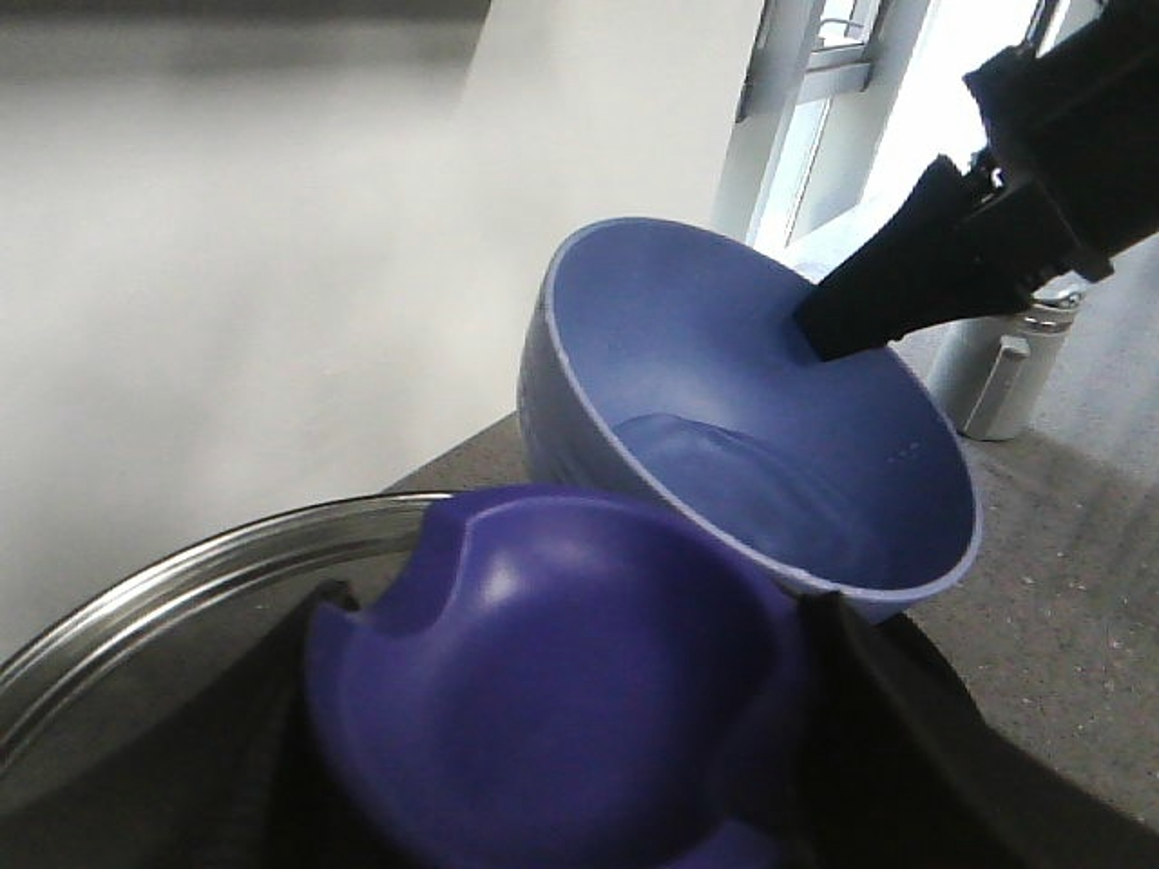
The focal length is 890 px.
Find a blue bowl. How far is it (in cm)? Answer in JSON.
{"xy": [674, 384], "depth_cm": 32.4}
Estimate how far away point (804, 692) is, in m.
0.098
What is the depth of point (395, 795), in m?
0.083
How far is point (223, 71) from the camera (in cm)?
33.7
